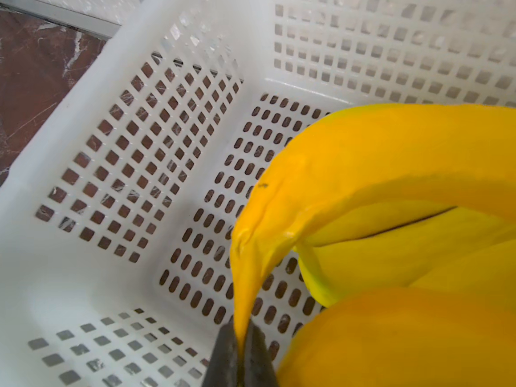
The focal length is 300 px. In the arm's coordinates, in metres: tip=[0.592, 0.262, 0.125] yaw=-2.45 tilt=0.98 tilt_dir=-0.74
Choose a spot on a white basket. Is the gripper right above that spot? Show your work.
White basket: pixel (144, 44)
Where the gripper would land: (272, 341)
Offset right in the picture ≈ -0.058 m
Offset up in the picture ≈ 0.140 m
Picture right, in the arm's axes = (cos(yaw), sin(yaw)) = (cos(-2.45), sin(-2.45)) = (-0.770, -0.638)
Picture up, in the arm's axes = (-sin(yaw), cos(yaw)) = (0.638, -0.770)
Move = offset right × picture right + offset up × picture up = -0.058 × (-0.770, -0.638) + 0.140 × (0.638, -0.770) = (0.134, -0.071) m
New position = tip + move = (0.592, 0.262) + (0.134, -0.071) = (0.726, 0.191) m
Length of the move = √(0.134² + (-0.071)²) = 0.152 m
Lined up (within 0.02 m)? 0.152 ≥ 0.02, so no
